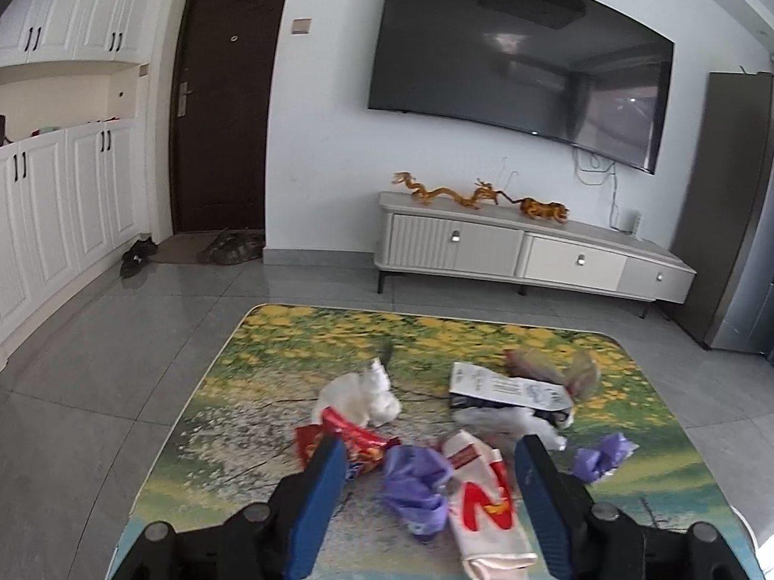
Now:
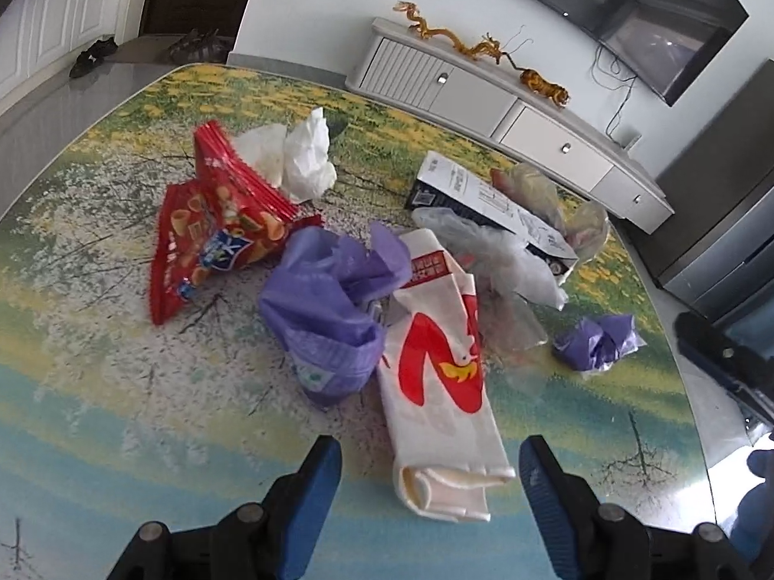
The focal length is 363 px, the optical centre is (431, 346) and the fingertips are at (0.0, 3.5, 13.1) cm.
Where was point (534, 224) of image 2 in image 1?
[539, 389]
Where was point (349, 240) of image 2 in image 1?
[418, 448]
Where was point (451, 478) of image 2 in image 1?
[497, 564]
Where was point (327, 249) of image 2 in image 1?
[408, 458]
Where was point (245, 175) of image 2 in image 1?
[354, 431]
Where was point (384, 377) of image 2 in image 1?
[453, 520]
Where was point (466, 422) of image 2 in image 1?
[504, 534]
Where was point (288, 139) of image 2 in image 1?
[362, 387]
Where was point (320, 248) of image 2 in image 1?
[403, 458]
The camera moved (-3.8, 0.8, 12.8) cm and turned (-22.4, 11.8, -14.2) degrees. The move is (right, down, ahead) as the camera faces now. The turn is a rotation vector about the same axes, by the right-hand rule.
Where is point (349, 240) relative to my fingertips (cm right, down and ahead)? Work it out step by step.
In image 1: (418, 448)
Lens distortion: too large to triangulate
Depth ≈ 16.3 cm
Right of the camera ≈ -3.8 cm
Down from the camera ≈ -5.0 cm
Offset = (right, down, depth) - fingertips = (-3.8, -5.0, 16.3) - (0.0, 3.5, 13.1) = (-3.8, -8.5, 3.2) cm
Is that point where the fingertips would close? no
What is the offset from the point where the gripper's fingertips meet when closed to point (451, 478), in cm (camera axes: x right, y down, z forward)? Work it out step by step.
In image 1: (497, 564)
Lens distortion: too large to triangulate
Depth ≈ 12.6 cm
Right of the camera ≈ 0.7 cm
Down from the camera ≈ 4.8 cm
Offset = (right, down, depth) - fingertips = (0.7, 4.8, 12.6) - (0.0, 3.5, 13.1) = (0.7, 1.3, -0.5) cm
Is that point where the fingertips would close? maybe
